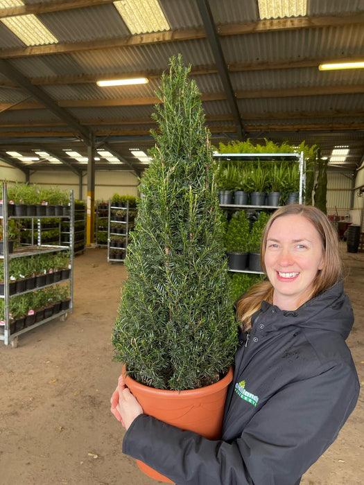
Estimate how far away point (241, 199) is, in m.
3.99
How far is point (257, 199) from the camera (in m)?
3.96
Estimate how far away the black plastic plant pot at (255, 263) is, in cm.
396.8
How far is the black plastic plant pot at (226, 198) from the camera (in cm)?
402.0
